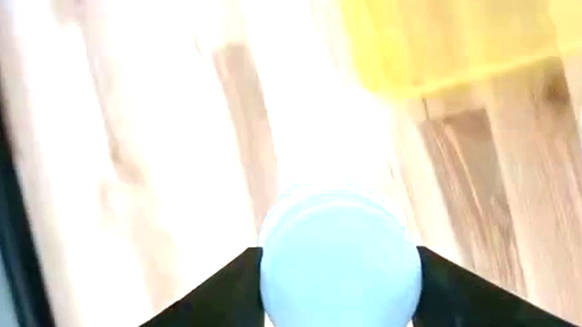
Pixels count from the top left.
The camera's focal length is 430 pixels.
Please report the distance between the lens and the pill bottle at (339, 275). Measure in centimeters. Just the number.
9.0

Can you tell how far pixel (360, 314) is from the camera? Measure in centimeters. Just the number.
9.1

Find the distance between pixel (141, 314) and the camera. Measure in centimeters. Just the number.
32.6

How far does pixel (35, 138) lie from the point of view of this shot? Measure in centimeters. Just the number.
35.4

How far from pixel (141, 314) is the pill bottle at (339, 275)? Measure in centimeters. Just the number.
28.2

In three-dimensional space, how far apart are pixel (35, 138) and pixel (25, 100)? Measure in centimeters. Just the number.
3.2

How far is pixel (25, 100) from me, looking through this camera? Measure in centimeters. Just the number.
35.6

